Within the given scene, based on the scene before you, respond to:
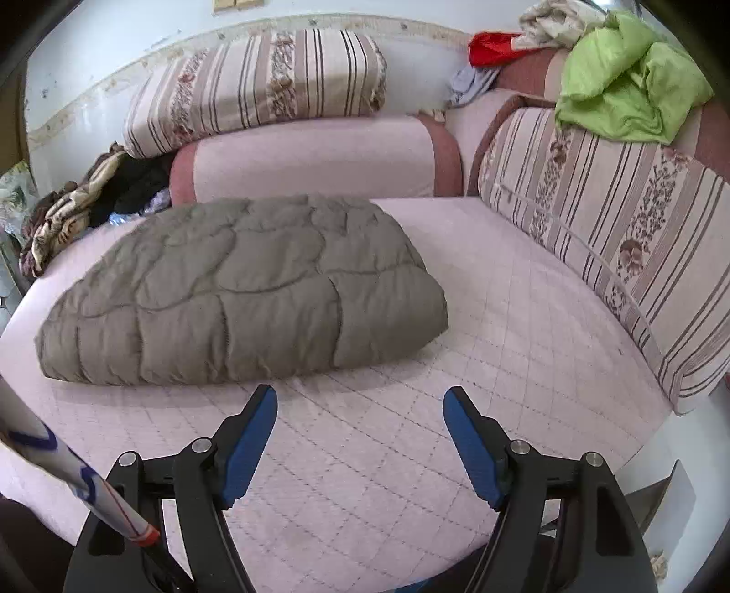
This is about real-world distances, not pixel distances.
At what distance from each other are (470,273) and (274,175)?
51.5 cm

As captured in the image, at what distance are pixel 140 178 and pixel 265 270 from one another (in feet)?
2.673

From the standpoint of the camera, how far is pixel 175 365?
0.708 ft

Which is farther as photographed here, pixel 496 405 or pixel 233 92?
pixel 233 92

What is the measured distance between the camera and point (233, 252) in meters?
0.263

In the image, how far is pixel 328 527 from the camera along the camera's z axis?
171 millimetres

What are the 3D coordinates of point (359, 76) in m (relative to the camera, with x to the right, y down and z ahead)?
(-0.004, -0.601, 0.522)

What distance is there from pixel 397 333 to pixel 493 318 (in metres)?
0.171

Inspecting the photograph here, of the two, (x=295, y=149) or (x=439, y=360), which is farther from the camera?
(x=295, y=149)

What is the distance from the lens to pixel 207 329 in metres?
0.218

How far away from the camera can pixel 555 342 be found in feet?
1.008

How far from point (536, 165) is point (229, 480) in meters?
0.720

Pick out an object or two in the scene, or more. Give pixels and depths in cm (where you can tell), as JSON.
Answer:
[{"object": "pink quilted mattress", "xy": [502, 319], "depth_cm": 34.2}, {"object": "pink bolster", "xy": [315, 155], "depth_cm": 61.0}, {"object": "green cloth", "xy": [625, 78]}, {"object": "quilted garment", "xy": [237, 288], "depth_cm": 23.4}, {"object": "striped cushion", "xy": [256, 82]}]

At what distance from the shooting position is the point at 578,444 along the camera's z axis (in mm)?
202

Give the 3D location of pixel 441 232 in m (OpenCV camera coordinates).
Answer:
(0.161, -0.164, 0.531)

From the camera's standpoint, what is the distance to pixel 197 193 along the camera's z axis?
1.941ft

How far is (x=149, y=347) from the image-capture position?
8.21 inches

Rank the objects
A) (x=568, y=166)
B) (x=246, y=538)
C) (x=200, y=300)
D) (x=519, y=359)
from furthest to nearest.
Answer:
(x=568, y=166)
(x=519, y=359)
(x=200, y=300)
(x=246, y=538)
